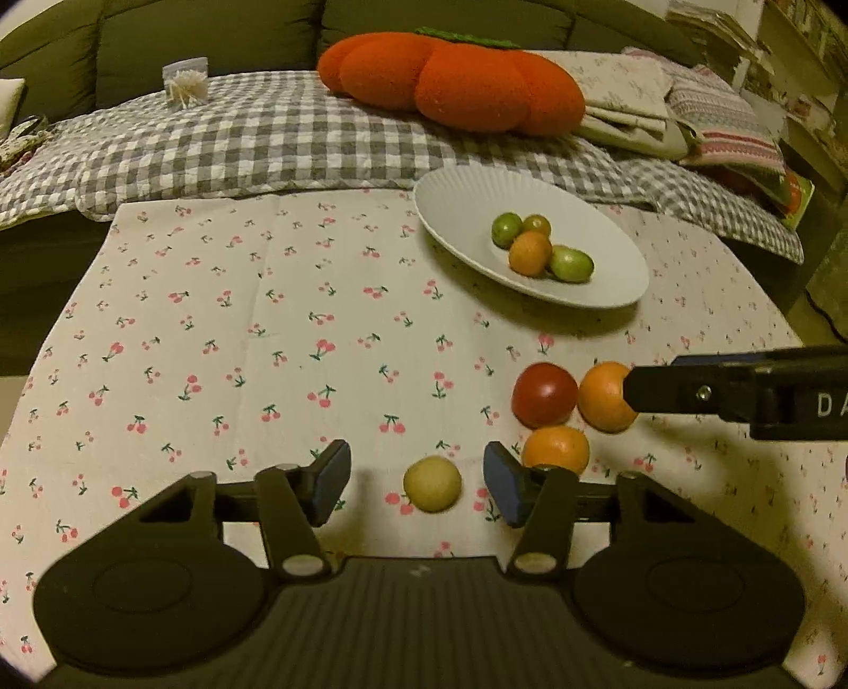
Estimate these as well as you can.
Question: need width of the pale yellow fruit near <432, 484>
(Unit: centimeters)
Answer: 2.7 cm

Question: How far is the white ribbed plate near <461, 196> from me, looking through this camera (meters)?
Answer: 0.342 m

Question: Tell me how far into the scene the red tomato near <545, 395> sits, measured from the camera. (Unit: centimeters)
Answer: 20.6 cm

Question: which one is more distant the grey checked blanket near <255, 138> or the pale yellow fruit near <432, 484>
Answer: The grey checked blanket

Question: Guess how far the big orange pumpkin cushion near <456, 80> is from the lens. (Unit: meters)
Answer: 0.339 m

